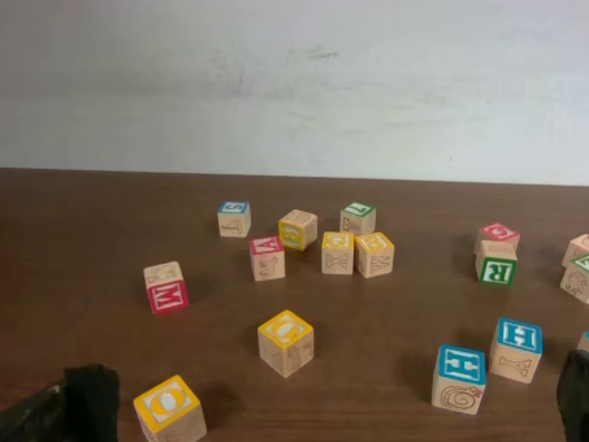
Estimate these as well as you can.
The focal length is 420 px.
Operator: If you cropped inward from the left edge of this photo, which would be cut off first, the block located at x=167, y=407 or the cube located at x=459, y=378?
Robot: the block
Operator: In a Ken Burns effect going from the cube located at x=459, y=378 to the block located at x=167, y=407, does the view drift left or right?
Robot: left
